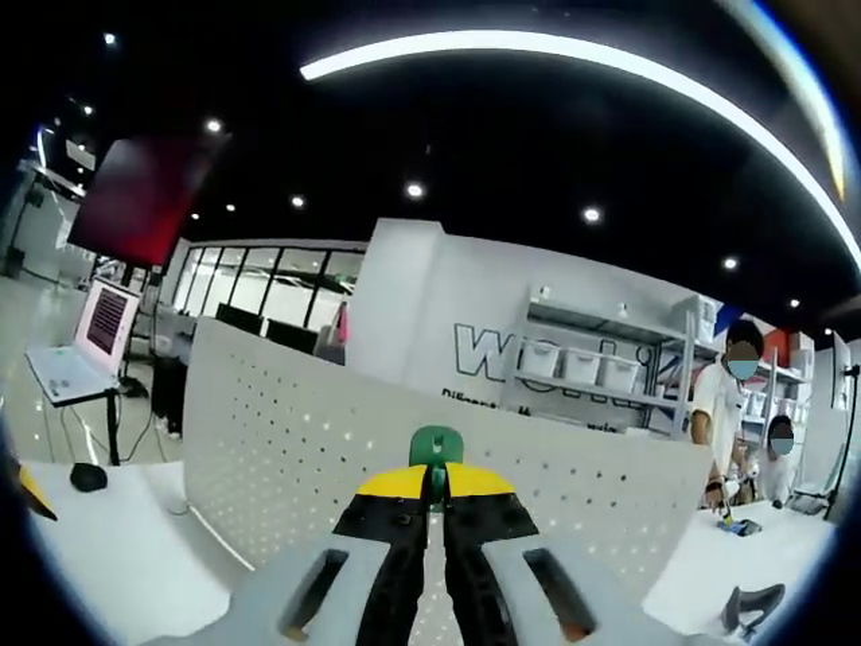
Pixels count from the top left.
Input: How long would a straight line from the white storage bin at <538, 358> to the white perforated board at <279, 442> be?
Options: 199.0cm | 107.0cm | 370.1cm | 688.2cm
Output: 199.0cm
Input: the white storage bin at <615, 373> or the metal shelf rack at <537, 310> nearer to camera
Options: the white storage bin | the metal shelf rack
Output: the white storage bin
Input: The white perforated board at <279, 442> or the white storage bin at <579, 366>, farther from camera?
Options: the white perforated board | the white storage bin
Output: the white storage bin
